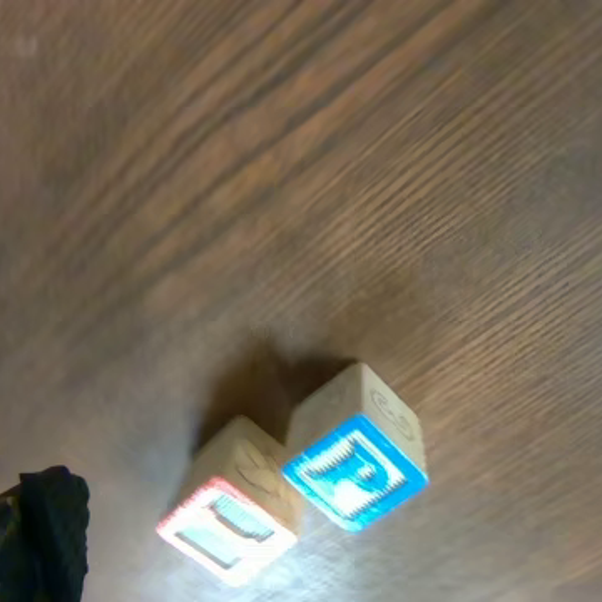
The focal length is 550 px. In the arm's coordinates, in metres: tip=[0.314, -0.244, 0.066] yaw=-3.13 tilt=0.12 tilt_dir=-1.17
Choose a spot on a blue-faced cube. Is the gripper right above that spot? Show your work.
Blue-faced cube: at (357, 470)
Spot straight below the gripper: (364, 332)
Offset right in the image ≈ -0.001 m
Offset up in the image ≈ -0.029 m
Image right, in the arm's axes = (cos(yaw), sin(yaw)) = (cos(-3.13), sin(-3.13)) = (-1.000, -0.012)
Image up, in the arm's axes = (-sin(yaw), cos(yaw)) = (0.012, -1.000)
Move = offset right × image right + offset up × image up = -0.001 × (-1.000, -0.012) + (-0.029) × (0.012, -1.000) = (0.001, 0.029) m
Goal = tip + move = (0.314, -0.244) + (0.001, 0.029) = (0.315, -0.215) m
Distance to move = √(0.001² + 0.029²) = 0.029 m
Lined up (within 0.02 m)? 0.029 ≥ 0.02, so no
